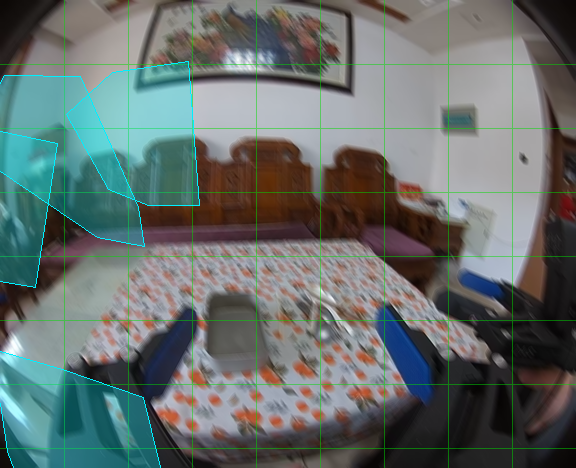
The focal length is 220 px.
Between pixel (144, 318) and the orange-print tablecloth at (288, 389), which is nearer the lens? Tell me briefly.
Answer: The orange-print tablecloth at (288, 389).
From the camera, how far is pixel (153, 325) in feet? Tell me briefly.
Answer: 1.5 feet from the camera.
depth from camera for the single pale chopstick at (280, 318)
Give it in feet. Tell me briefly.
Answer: 1.7 feet from the camera.
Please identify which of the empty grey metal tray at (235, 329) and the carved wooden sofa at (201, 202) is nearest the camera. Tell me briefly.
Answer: The empty grey metal tray, it seems.
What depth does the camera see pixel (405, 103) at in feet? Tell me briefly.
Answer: Looks like 5.3 feet.
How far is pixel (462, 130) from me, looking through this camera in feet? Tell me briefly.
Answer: I'd say 4.6 feet.
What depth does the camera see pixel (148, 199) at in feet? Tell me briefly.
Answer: 4.7 feet.
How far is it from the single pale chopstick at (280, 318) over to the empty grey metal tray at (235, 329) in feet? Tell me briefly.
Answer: It comes to 0.4 feet.
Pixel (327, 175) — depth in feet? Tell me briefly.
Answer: The camera is 5.5 feet from pixel (327, 175).
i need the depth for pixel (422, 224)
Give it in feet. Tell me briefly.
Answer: The depth is 4.9 feet.
